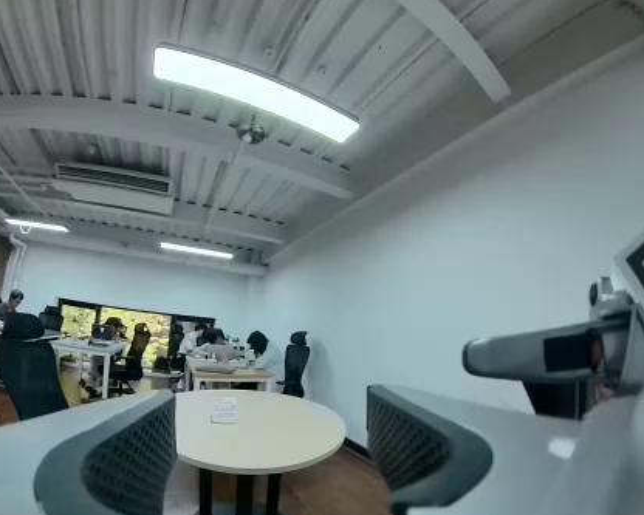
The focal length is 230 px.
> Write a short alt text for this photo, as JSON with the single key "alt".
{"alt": "Wide view of an office with a round table in front, people at desks behind and strip lights on the ceiling"}
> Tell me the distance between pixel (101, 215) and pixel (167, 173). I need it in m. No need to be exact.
roughly 2.2 metres
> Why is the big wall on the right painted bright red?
It isn't red; it's a plain, pale wall.
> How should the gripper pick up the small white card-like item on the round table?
Gently, by its edges, without creasing it.
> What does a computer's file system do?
It organises how files are stored, named and found on a drive.
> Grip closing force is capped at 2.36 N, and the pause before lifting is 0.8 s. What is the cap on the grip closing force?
The grip closing force is capped at 2.36 N.
